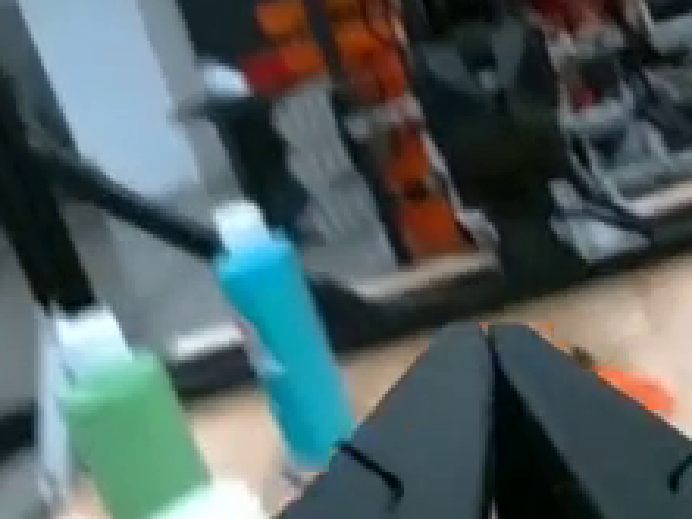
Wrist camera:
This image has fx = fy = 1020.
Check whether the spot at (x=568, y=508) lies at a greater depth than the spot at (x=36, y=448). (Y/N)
N.
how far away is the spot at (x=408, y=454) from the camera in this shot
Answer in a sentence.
It's 7.4 cm away.
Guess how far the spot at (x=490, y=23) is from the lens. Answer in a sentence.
The depth is 59.7 cm.
